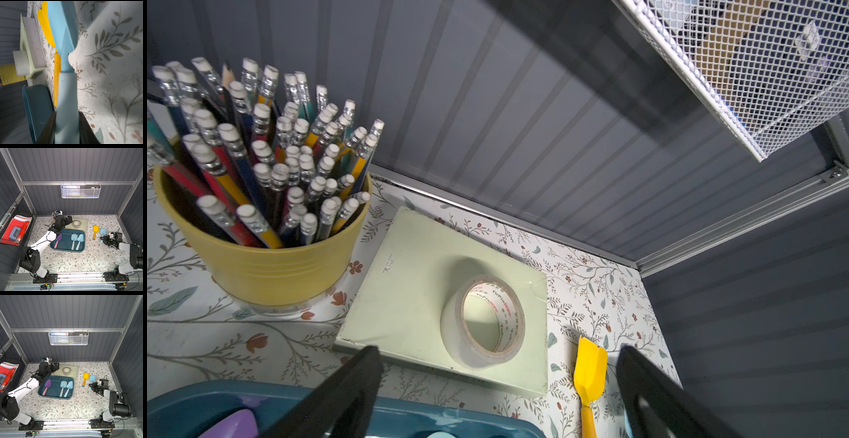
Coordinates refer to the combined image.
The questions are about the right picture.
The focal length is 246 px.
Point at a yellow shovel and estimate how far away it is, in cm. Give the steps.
Location: (589, 370)
Edge pixels: (574, 385), (605, 389)
Apparent span = sqrt((605 - 574)^2 + (389 - 385)^2) = 31 px
Physical span ≈ 5.5 cm
Depth = focal length * physical span / apparent span = 246 * 5.5 / 31 = 43.6 cm
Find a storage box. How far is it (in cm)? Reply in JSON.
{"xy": [432, 415], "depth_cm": 22.5}
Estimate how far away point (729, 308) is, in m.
0.581
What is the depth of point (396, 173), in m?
0.444
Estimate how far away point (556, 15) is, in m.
0.284
